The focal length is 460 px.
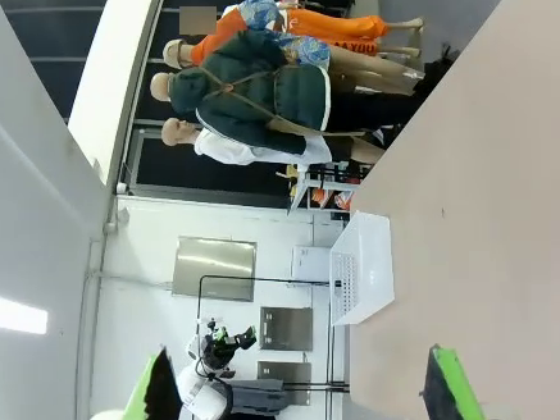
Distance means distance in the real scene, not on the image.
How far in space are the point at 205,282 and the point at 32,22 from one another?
332.7 centimetres

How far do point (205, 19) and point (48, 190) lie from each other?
248.7cm

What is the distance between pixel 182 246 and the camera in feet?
14.571

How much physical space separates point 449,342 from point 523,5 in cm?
50.8

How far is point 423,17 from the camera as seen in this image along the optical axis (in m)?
2.965

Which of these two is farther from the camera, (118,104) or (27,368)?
(118,104)

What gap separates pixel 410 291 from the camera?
2.802 feet

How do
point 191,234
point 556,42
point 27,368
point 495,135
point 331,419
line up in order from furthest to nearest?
point 191,234
point 331,419
point 27,368
point 495,135
point 556,42

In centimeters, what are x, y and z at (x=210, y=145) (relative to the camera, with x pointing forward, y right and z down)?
(252.0, -38.0, -35.3)

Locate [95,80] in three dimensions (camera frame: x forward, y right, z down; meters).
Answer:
(4.184, -1.803, -1.261)

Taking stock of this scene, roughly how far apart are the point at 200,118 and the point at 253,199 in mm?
2508

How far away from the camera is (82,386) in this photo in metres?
3.886

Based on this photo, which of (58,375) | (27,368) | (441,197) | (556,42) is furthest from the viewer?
(58,375)

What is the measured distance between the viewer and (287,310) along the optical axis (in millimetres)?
4328

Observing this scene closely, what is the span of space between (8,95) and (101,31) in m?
2.352

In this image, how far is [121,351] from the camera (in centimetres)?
409.2

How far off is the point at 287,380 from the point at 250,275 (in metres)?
1.054

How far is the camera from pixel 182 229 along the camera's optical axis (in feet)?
14.777

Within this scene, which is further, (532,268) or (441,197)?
(441,197)

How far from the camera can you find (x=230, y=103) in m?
2.163

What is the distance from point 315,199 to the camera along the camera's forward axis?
370.1 centimetres

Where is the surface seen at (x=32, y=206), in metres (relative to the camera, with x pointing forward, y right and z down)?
(2.936, -1.722, -0.027)

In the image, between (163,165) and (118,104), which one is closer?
(118,104)
